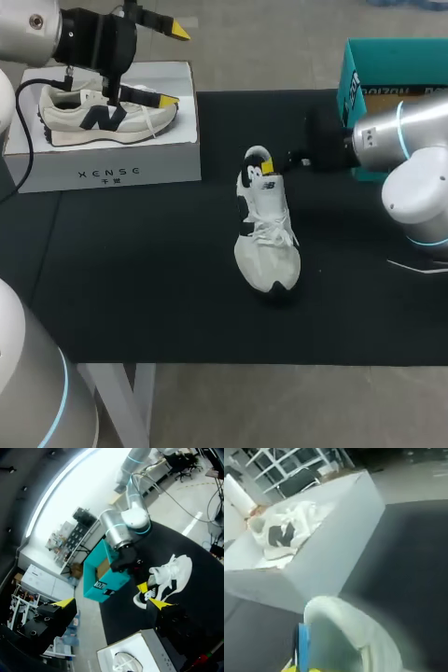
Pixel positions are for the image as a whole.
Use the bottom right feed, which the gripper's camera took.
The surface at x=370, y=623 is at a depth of 11 centimetres.
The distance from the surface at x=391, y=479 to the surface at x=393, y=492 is 53 centimetres.
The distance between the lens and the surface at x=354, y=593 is 28 centimetres.
